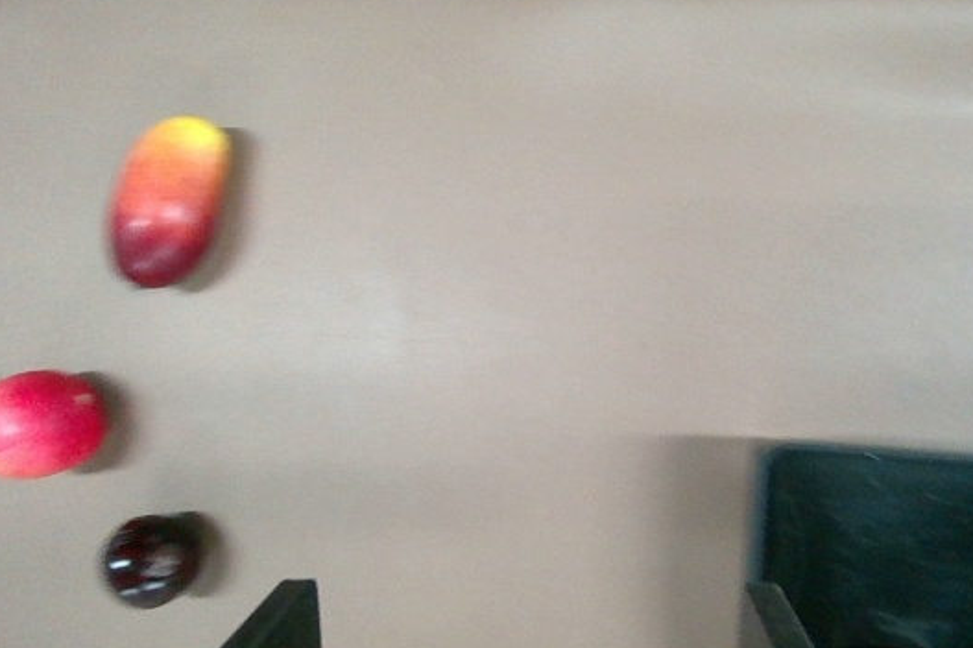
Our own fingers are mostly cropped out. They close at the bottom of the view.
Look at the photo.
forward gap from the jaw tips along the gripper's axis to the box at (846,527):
28.0 cm
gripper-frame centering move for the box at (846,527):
18.1 cm to the right and 7.4 cm down
